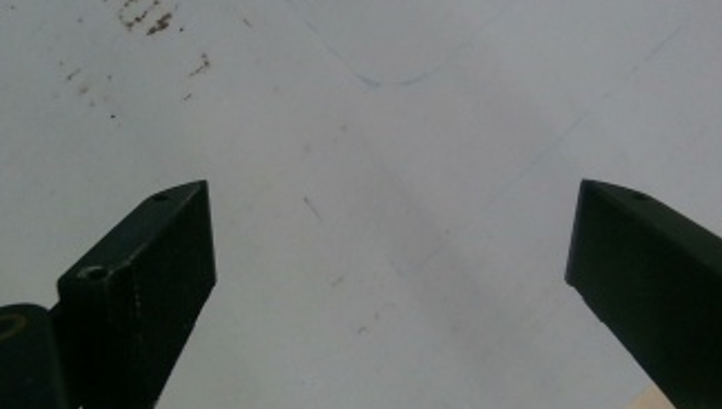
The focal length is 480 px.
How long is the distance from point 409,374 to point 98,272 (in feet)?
0.67

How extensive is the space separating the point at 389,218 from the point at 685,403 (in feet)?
0.59

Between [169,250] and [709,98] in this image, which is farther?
[709,98]

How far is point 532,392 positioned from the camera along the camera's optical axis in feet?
0.81

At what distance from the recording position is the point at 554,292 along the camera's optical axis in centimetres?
25.0

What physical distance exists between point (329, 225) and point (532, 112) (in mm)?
122

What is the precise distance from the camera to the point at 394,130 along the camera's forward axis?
253mm

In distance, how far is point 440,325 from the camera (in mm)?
248

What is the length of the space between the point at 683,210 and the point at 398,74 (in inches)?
6.41

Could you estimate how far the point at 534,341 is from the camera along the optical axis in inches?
9.77

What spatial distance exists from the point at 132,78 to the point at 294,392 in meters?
0.18

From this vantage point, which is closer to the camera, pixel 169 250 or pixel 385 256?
pixel 169 250

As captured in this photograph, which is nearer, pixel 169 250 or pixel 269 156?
pixel 169 250

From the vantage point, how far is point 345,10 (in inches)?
10.08

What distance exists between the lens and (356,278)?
24.8 cm

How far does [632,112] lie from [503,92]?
0.225 feet

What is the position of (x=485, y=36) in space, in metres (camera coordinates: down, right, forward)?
(-0.090, 0.066, 0.256)

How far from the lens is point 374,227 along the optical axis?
0.25 metres

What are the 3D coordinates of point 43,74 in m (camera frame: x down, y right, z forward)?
(-0.070, -0.172, 0.251)

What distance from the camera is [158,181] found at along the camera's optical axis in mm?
249

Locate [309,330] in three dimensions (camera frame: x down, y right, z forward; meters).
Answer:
(0.063, -0.026, 0.247)
